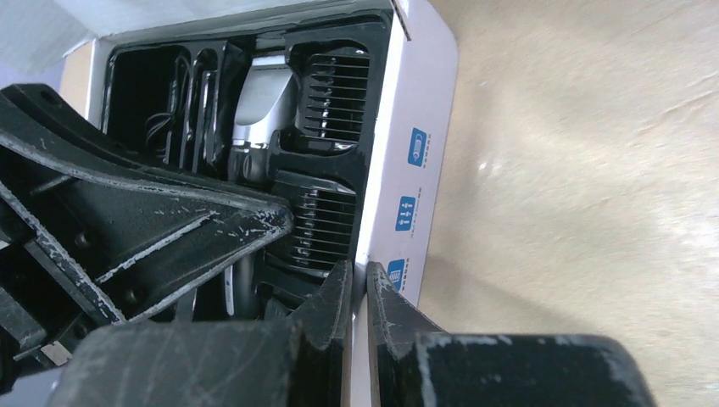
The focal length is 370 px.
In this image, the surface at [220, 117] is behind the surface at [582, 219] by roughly 2 inches.
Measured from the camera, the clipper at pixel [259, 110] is 8 inches away.
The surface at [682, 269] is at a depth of 5 inches.
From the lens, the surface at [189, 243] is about 6 inches away.
